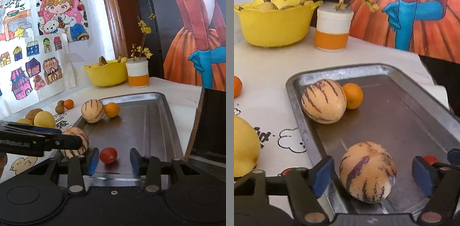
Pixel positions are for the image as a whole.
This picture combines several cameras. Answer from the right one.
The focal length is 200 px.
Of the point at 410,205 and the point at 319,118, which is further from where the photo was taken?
the point at 319,118

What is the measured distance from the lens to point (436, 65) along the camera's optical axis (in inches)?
32.52

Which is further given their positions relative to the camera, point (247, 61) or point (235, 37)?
point (235, 37)

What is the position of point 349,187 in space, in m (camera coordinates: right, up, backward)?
(0.000, -0.060, -0.152)

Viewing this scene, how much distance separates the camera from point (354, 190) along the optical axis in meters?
0.15

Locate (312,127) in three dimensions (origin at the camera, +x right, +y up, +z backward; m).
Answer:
(-0.040, -0.017, -0.229)

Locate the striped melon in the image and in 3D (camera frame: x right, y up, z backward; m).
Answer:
(367, 172), at (0.015, -0.045, -0.145)

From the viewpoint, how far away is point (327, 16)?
38.4 centimetres

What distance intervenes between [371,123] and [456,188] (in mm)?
180

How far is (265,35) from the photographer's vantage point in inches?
14.70

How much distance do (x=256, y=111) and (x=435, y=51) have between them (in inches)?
31.08

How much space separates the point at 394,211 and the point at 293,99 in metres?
0.18

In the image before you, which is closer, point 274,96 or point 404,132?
point 404,132

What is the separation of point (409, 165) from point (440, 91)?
0.19 m

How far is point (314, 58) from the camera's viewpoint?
0.40 metres

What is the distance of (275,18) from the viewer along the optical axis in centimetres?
34.7

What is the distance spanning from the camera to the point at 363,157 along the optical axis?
0.15m

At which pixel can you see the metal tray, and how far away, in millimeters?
(424, 110), 280 millimeters

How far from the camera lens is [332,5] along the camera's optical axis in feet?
1.26
